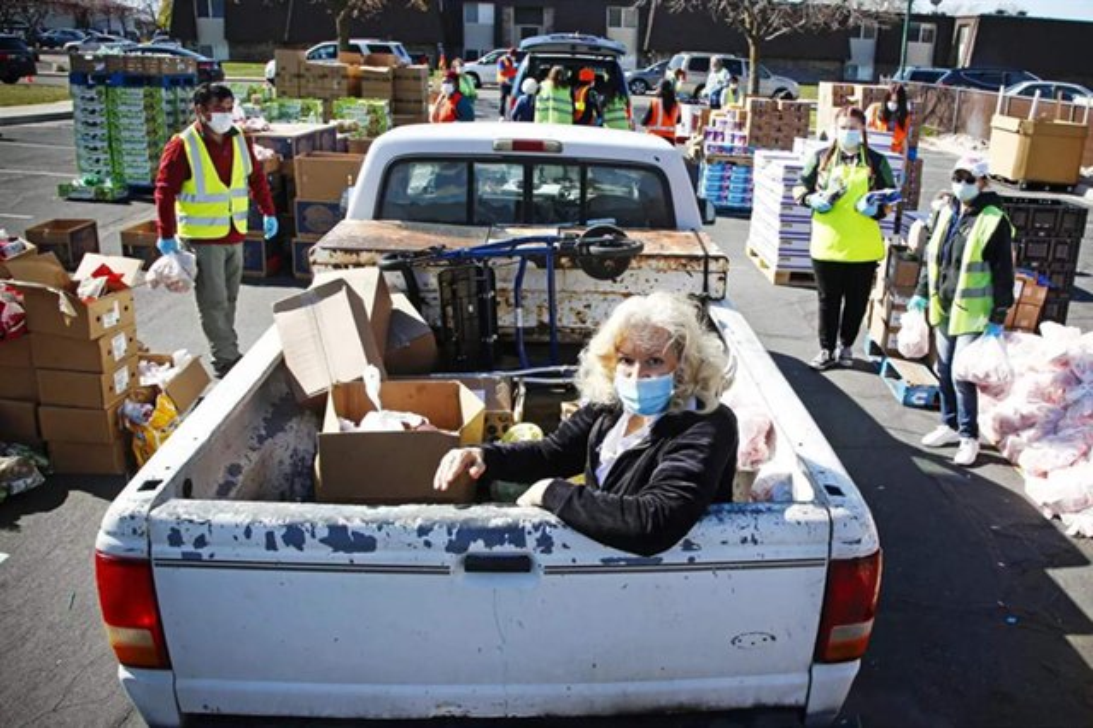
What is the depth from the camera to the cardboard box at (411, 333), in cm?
405.5
